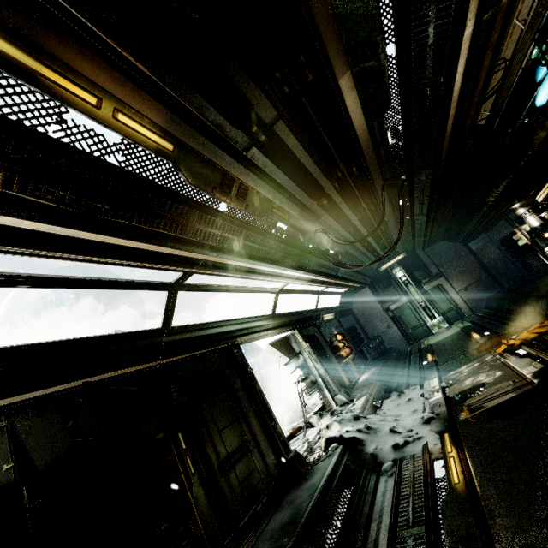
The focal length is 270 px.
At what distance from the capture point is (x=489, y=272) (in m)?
13.9

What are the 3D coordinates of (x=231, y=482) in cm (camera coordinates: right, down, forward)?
(-64, 313, 412)

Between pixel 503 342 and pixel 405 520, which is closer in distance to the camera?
pixel 405 520

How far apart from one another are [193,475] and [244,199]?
3.91 m

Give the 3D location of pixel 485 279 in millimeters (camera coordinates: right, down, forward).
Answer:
(10784, 284, 14000)

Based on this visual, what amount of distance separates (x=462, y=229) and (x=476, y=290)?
4199 mm

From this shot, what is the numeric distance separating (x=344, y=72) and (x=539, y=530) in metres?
4.85

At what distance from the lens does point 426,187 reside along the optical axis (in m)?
6.50

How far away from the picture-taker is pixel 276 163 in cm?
380

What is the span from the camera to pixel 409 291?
50.1 feet

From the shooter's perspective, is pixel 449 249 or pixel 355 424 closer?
pixel 355 424

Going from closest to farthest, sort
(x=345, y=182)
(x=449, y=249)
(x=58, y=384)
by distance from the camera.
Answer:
1. (x=58, y=384)
2. (x=345, y=182)
3. (x=449, y=249)

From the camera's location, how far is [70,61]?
1.95 metres

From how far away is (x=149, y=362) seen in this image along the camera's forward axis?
4.09 m

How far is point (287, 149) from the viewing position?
3.69m

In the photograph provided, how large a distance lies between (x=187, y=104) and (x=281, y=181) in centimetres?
221

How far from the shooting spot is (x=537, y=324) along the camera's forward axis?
23.6ft

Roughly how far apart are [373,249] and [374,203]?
13.5 feet

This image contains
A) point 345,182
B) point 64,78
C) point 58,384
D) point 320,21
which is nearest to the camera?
point 64,78

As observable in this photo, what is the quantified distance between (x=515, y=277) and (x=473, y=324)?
2.75 metres

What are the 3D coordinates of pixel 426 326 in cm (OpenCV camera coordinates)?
(840, 289, 1505)

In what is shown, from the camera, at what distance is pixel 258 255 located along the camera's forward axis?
194 inches

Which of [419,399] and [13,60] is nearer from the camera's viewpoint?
[13,60]
